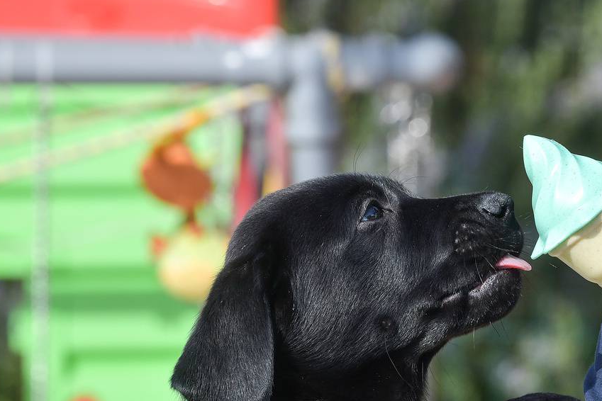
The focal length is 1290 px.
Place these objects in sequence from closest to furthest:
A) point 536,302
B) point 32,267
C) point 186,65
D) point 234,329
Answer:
point 234,329, point 186,65, point 32,267, point 536,302

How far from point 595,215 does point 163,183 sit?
6.61 ft

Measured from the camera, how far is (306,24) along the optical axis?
7.05 meters

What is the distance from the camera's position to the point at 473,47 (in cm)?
699

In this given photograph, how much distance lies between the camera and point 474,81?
6.84 metres

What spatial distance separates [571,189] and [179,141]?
6.57ft

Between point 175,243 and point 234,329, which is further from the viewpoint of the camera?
point 175,243

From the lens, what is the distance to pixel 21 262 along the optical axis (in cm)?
416

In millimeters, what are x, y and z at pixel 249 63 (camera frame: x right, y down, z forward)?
(-122, -335, 3201)

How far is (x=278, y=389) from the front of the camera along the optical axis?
2016 millimetres

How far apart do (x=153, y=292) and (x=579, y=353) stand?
311 centimetres

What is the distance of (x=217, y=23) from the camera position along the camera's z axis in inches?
171

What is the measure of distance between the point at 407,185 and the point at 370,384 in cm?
86

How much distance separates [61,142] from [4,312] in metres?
2.33

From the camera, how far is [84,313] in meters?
4.01

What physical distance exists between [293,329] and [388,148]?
181cm

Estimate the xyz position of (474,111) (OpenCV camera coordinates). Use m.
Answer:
(0.91, -0.47, 6.73)

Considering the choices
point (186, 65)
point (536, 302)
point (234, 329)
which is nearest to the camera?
point (234, 329)

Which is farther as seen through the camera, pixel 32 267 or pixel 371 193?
pixel 32 267

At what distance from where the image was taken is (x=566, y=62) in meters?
6.94

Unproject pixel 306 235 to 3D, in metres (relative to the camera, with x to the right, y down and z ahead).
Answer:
(0.01, 0.06, 2.10)

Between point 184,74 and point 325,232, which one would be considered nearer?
point 325,232

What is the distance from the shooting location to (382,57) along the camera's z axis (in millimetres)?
3289
